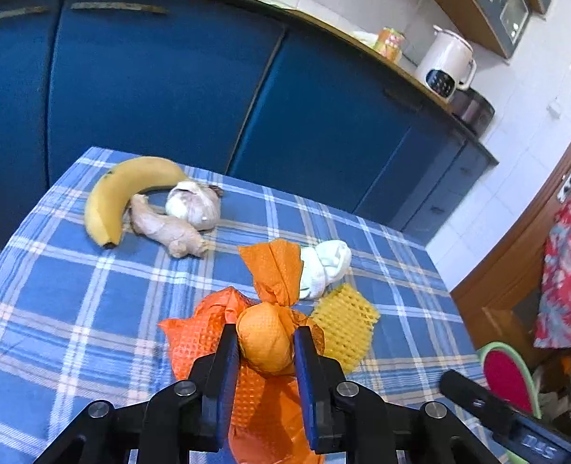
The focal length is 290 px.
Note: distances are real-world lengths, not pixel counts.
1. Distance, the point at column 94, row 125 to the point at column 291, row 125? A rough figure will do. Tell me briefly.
Around 39 cm, point to point.
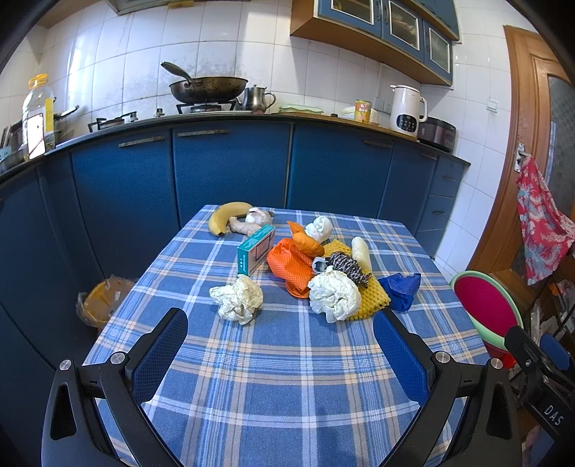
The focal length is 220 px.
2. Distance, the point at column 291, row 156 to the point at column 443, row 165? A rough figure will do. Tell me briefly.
Around 93 cm, point to point.
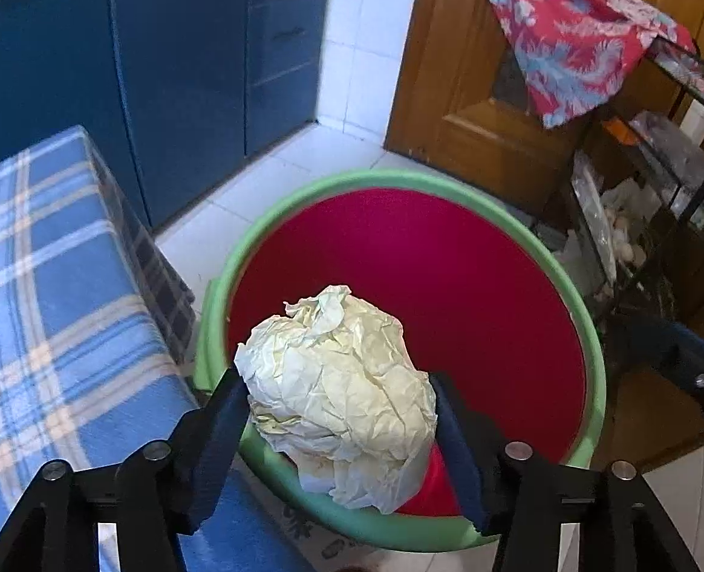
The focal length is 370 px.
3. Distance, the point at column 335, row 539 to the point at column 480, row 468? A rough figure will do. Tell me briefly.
Around 33 cm, point to point.
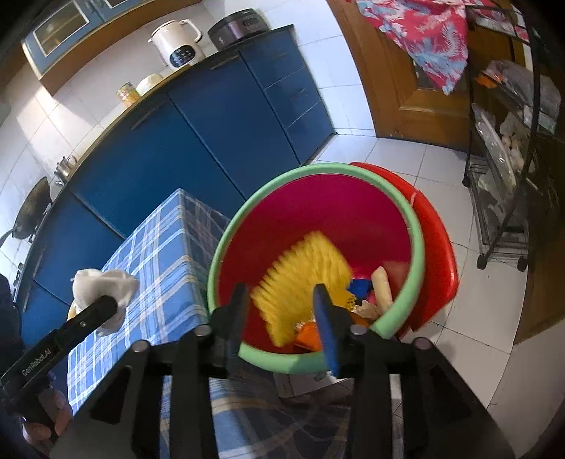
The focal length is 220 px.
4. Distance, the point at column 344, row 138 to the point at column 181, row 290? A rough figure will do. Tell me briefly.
Around 130 cm, point to point.
